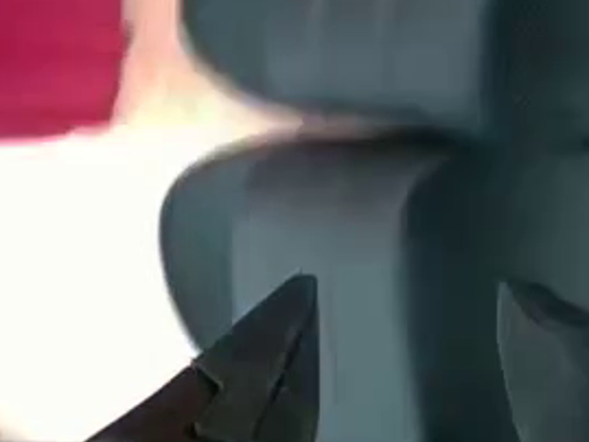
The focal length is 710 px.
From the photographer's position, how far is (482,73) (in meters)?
0.136

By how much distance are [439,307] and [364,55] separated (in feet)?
0.184

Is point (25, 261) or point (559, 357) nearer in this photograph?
point (559, 357)

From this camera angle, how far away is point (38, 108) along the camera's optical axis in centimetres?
25.7

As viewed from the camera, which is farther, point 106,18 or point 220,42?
point 106,18

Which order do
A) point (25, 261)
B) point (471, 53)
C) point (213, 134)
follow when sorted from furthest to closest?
1. point (25, 261)
2. point (213, 134)
3. point (471, 53)

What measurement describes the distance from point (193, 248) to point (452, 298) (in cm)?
9.2

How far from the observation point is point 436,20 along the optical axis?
0.132m

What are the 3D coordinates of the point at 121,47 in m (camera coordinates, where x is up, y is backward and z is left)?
(0.067, -0.273, 0.066)

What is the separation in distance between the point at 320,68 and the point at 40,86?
139 mm

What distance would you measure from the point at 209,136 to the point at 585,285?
0.483ft

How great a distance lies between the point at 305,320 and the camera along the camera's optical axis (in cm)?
9.0

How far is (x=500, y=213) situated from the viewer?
0.153m

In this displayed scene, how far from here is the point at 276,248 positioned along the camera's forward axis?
0.172 meters

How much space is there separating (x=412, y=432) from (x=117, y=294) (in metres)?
0.172

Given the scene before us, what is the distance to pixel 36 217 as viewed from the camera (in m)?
0.324

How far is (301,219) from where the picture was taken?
0.166 m

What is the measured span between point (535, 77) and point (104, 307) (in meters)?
0.211

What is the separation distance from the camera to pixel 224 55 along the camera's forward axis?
0.201 m

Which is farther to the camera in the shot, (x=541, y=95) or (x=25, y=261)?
(x=25, y=261)

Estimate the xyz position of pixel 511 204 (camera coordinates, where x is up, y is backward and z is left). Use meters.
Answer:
(0.004, -0.152, -0.048)

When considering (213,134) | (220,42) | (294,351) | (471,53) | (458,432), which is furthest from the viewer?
(213,134)

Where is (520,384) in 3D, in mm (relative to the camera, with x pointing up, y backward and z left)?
(-22, -96, -31)
